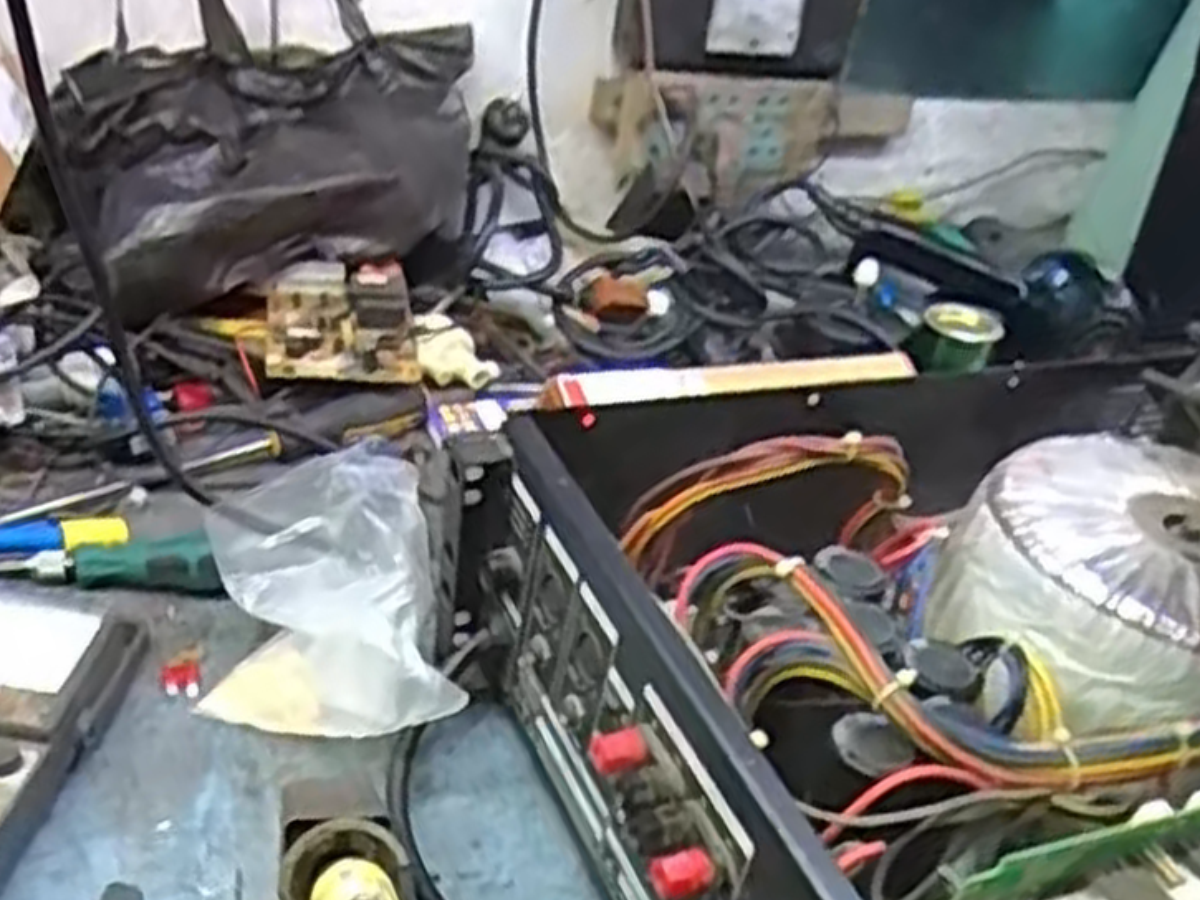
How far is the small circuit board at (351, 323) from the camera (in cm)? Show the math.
Edge pixels: (265, 323), (414, 323)
True span ≈ 9.7 cm
Span in pixels = 414 − 265 = 149 px
Focal length ≈ 1290 px
Distance = focal length × true span / span in pixels = 1290 × 9.7 / 149 = 84.0 cm
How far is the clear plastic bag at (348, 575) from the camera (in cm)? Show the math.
Edge pixels: (337, 451), (336, 740)
True span ≈ 13.3 cm
Span in pixels = √((337 − 336)² + (740 − 451)²) = 289 px
Distance = focal length × true span / span in pixels = 1290 × 13.3 / 289 = 59.4 cm
